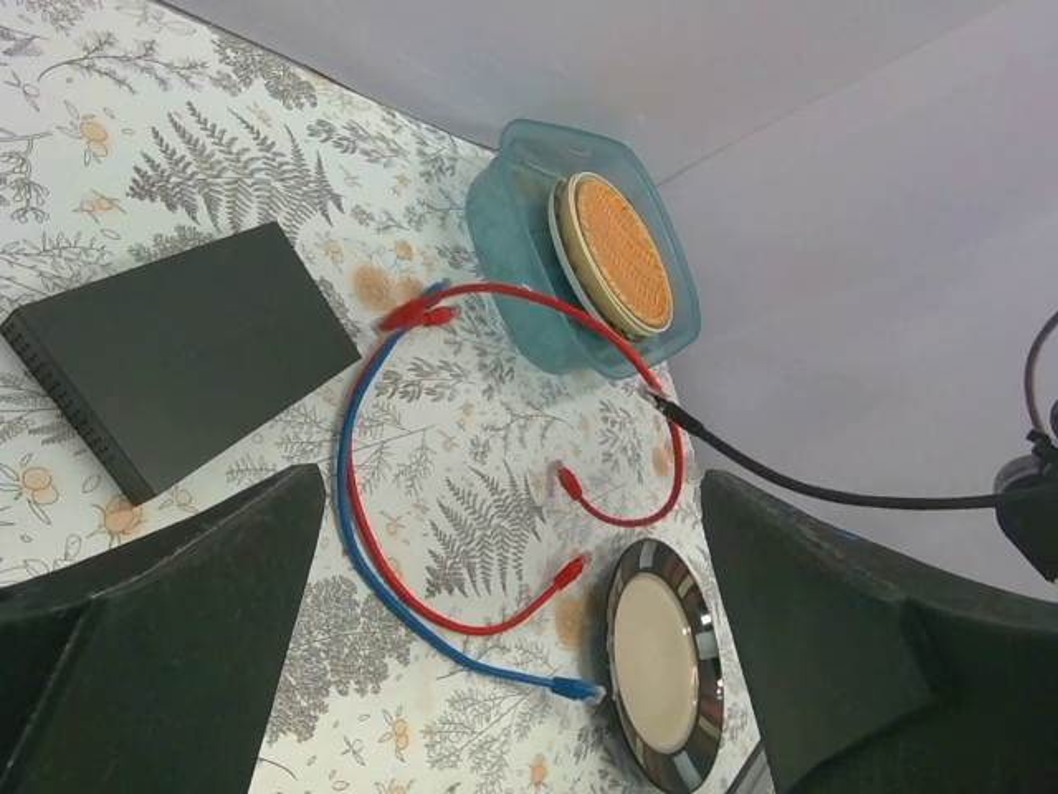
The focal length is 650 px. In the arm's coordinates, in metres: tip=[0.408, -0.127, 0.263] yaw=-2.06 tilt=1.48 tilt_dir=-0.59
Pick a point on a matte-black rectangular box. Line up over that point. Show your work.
Matte-black rectangular box: at (171, 356)
Spot straight below the gripper: (92, 628)
Gap right in the picture ≈ -0.016 m (measured parallel to the ground, though from here the point appears right of the landing spot)
Gap up in the picture ≈ 0.123 m
Picture right, in the arm's axes = (cos(yaw), sin(yaw)) = (cos(-2.06), sin(-2.06)) = (-0.470, -0.883)
Picture up, in the arm's axes = (-sin(yaw), cos(yaw)) = (0.883, -0.470)
Move = gap right * picture right + gap up * picture up = -0.016 * (-0.470, -0.883) + 0.123 * (0.883, -0.470) = (0.116, -0.044) m
New position = tip + move = (0.408, -0.127) + (0.116, -0.044) = (0.524, -0.171) m
Length of the move = sqrt(0.116^2 + (-0.044)^2) = 0.124 m
Lined up before moving (within 0.02 m)? 0.124 >= 0.02, so no
